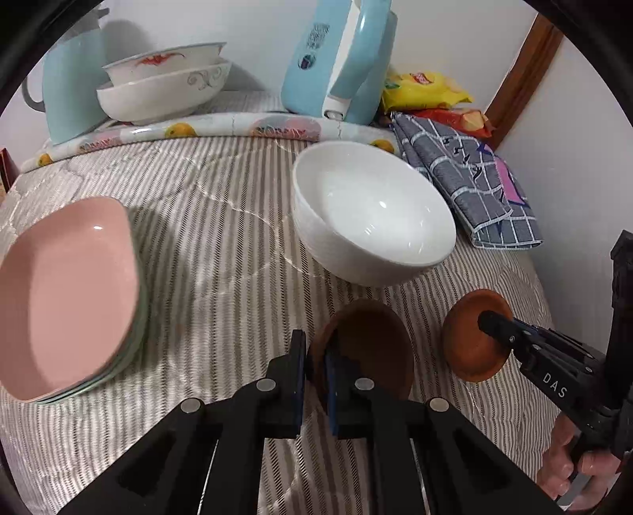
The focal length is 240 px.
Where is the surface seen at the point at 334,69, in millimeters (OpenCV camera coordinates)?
(26, -243, 211)

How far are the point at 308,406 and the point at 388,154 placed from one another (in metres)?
0.200

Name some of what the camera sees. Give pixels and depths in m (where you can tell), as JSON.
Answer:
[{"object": "large white bowl", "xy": [372, 213], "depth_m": 0.198}, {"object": "blue kettle", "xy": [340, 60]}, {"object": "pale blue jug", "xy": [71, 87]}, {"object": "terracotta bowl", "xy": [475, 336], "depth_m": 0.161}, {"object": "dark brown clay bowl", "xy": [368, 348], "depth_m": 0.124}, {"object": "pink plate", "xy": [67, 293]}]

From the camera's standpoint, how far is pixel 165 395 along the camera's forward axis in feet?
0.370

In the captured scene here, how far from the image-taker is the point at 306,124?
9.40 inches

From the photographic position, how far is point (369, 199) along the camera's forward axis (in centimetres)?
19.7

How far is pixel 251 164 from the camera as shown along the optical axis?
0.221 m

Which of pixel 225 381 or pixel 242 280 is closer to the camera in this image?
pixel 225 381

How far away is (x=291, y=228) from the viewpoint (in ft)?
0.631

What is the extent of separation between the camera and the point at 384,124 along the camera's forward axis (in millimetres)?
313

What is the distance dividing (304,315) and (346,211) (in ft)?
0.305

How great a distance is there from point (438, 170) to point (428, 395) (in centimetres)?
21.9

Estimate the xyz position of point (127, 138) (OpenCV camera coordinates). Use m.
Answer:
(-0.220, -0.163, 0.191)

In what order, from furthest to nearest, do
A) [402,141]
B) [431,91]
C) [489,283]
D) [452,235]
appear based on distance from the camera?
1. [431,91]
2. [402,141]
3. [489,283]
4. [452,235]

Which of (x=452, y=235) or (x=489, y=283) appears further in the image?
(x=489, y=283)

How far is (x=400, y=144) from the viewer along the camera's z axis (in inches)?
10.26

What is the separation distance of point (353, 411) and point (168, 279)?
14.4cm

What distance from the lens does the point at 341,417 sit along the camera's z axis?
6.3 centimetres
